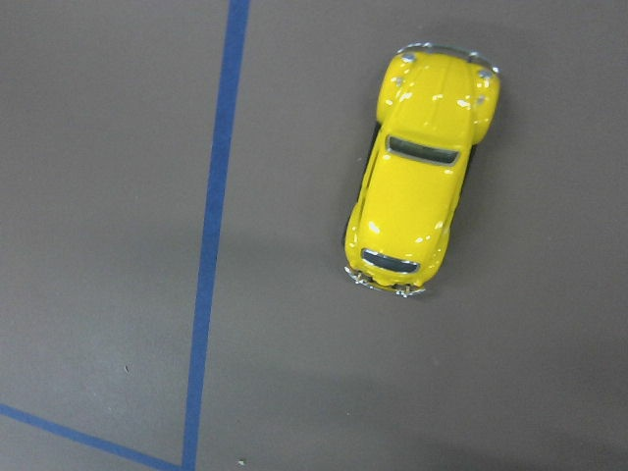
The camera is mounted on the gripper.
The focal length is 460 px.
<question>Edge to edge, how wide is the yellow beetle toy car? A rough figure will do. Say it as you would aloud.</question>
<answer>four centimetres</answer>
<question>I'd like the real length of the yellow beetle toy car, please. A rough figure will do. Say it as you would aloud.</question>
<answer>eleven centimetres</answer>
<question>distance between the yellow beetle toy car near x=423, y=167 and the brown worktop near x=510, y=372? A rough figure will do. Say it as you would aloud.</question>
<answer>thirteen centimetres</answer>
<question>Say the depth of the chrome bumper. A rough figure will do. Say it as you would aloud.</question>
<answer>twenty-two centimetres</answer>
